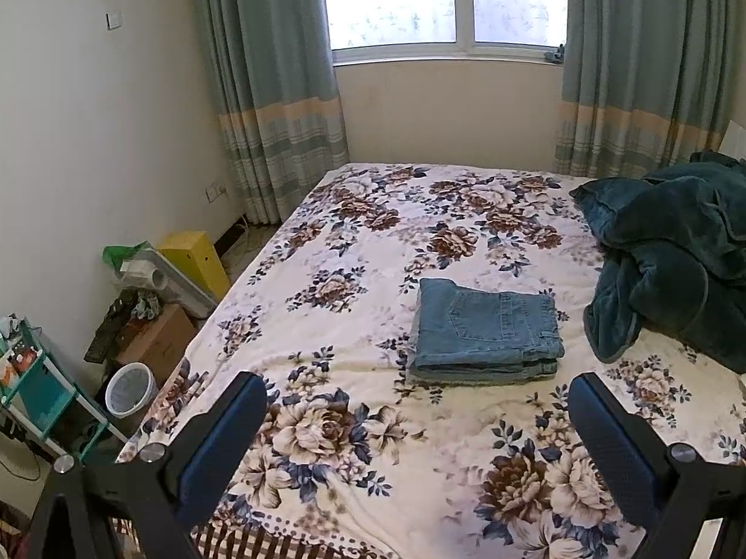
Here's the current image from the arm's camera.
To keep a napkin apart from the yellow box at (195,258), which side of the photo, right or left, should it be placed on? Right
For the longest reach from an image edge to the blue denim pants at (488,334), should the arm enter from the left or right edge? Left
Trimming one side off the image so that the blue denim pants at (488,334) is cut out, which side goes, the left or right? Right
